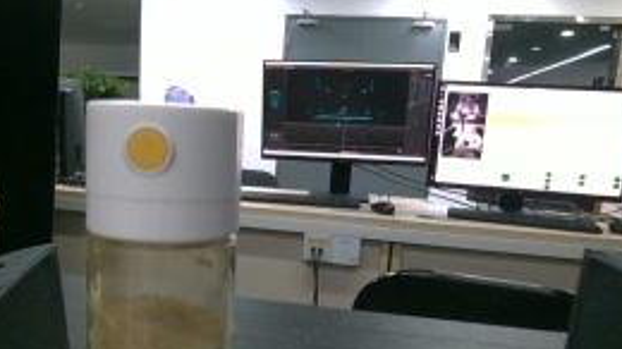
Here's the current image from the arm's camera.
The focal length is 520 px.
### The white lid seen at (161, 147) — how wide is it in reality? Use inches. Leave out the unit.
2.1

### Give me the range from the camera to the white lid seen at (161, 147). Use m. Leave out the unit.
0.173

